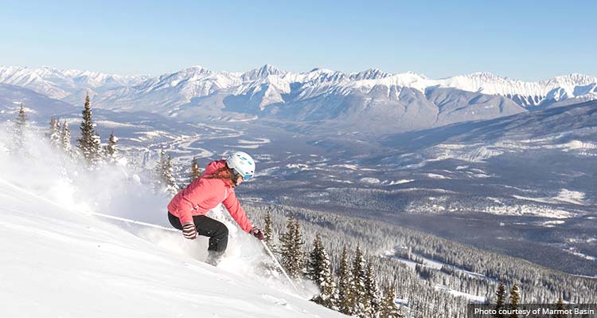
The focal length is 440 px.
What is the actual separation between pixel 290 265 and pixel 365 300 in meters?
5.55

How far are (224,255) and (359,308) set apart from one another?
59.5 feet

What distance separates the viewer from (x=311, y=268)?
94.7ft

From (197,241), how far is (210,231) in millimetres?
2131

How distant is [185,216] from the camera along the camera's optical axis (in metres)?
8.94

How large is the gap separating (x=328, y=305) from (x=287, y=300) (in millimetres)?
18604

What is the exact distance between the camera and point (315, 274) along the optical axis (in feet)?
92.8

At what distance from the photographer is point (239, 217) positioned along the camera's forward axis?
33.6 ft

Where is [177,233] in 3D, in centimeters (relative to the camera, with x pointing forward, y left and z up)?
(1183, 325, -201)

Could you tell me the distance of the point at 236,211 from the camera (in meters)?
10.1

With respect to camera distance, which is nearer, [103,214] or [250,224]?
[250,224]

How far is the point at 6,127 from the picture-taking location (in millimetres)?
36000

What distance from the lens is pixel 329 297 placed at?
1049 inches

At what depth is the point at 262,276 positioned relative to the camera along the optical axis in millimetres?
12609

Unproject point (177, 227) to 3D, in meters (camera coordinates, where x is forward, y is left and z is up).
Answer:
(9.52, 2.61, -1.48)

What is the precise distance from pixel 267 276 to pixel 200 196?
178 inches

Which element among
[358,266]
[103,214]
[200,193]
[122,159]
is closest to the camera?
[200,193]

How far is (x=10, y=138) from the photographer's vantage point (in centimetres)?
2878

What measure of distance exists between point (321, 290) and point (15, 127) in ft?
95.2

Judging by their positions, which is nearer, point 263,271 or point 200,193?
point 200,193

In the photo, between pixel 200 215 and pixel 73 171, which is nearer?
pixel 200 215

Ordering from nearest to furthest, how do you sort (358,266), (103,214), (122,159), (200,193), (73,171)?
(200,193)
(103,214)
(73,171)
(358,266)
(122,159)

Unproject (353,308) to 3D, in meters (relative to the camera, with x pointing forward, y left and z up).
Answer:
(27.22, -3.43, -9.27)
